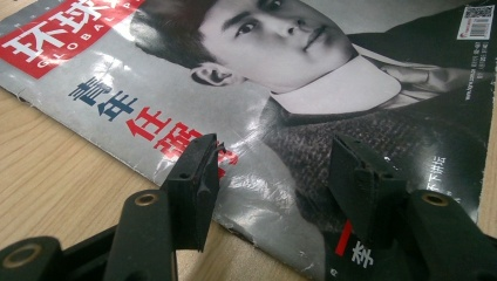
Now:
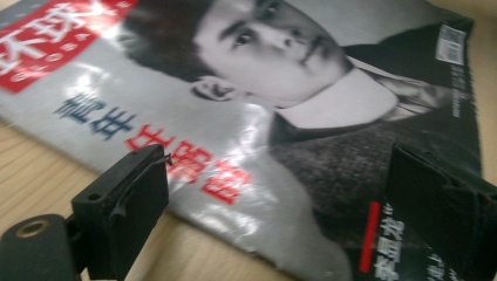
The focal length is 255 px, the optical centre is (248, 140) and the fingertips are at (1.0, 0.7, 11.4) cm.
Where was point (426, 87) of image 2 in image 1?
[436, 71]
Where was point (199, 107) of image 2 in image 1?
[197, 91]
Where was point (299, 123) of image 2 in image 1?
[293, 109]
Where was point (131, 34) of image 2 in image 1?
[142, 24]
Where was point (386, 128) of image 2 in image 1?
[384, 116]
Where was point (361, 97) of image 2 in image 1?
[361, 85]
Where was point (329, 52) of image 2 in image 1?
[333, 39]
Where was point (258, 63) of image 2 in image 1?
[259, 50]
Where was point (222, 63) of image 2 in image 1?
[223, 51]
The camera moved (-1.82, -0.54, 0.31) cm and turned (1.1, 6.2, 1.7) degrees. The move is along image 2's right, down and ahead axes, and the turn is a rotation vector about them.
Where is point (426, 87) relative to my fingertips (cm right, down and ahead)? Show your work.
In image 1: (436, 71)
Lens distortion: small
Corrected for the turn = (436, 71) rotated by (-1.1, -6.2, -1.7) degrees = (394, 76)
Disparity in x = 394 - 426 = -32 px
Pixels from centre = 394 - 248 = 146 px
Depth = (focal length * move right - pixels from centre * move ahead) / disparity = (255 * (-1.82) - 146 * 0.31) / (-32) = (-464.1 - 45.26) / (-32) = -509.36 / (-32) = 15.9 cm
Right of the camera = (x - centre x) * depth / focal length = (426 - 248) * 15.9 / 255 = 11.1 cm
Down from the camera = (y - centre y) * depth / focal length = (87 - 140) * 15.9 / 255 = -3.3 cm
From the fingertips = (right, down, depth) - fingertips = (11.1, -3.3, 15.9) - (1.0, 0.7, 11.4) = (10.1, -4.0, 4.5) cm
Between the fingers? no
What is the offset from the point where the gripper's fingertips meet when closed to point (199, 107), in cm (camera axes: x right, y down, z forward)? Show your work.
In image 1: (197, 91)
Lens distortion: small
Corrected for the turn = (197, 91) rotated by (-1.1, -6.2, -1.7) degrees = (166, 97)
Disparity in x = 166 - 199 = -33 px
Pixels from centre = 166 - 248 = -82 px
Depth = (focal length * move right - pixels from centre * move ahead) / disparity = (255 * (-1.82) - (-82) * 0.31) / (-33) = (-464.1 - (-25.42)) / (-33) = -438.68 / (-33) = 13.3 cm
Right of the camera = (x - centre x) * depth / focal length = (199 - 248) * 13.3 / 255 = -2.6 cm
Down from the camera = (y - centre y) * depth / focal length = (107 - 140) * 13.3 / 255 = -1.7 cm
From the fingertips = (right, down, depth) - fingertips = (-2.6, -1.7, 13.3) - (1.0, 0.7, 11.4) = (-3.6, -2.4, 1.9) cm
Between the fingers? no
